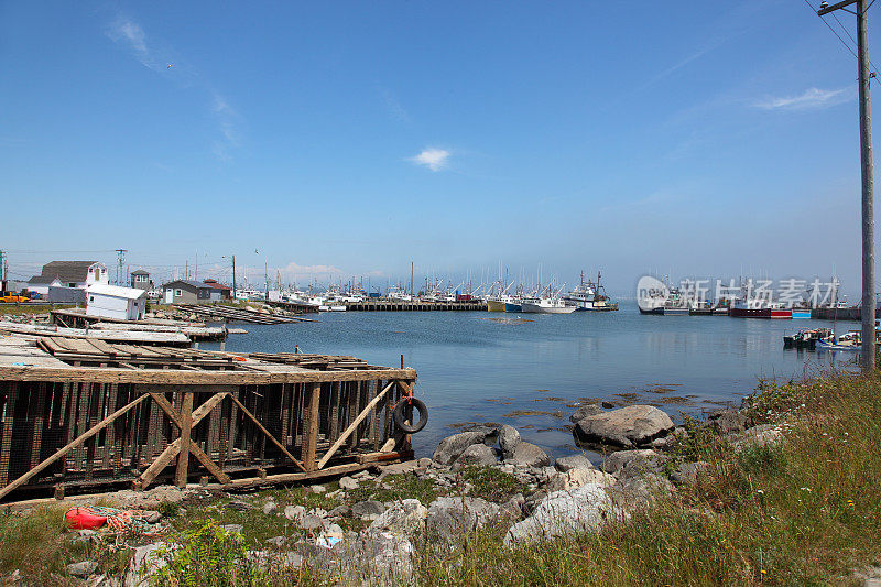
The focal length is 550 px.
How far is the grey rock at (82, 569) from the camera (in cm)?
620.3
